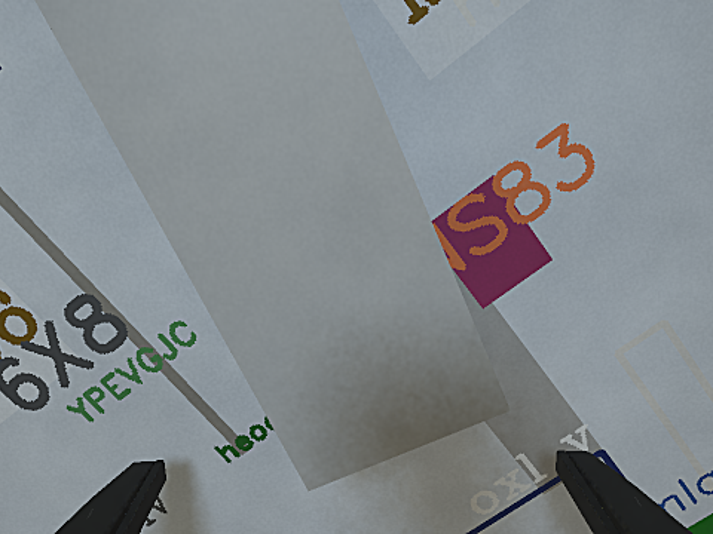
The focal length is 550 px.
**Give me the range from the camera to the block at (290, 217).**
7.8 centimetres

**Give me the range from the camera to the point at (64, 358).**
12.6 centimetres

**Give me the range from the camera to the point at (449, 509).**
14.2 centimetres

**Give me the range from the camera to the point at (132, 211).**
11.8 centimetres

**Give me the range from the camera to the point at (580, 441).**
13.9 centimetres

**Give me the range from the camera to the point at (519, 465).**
14.0 centimetres

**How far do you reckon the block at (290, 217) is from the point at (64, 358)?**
8.1 centimetres

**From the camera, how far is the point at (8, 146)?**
11.3 centimetres

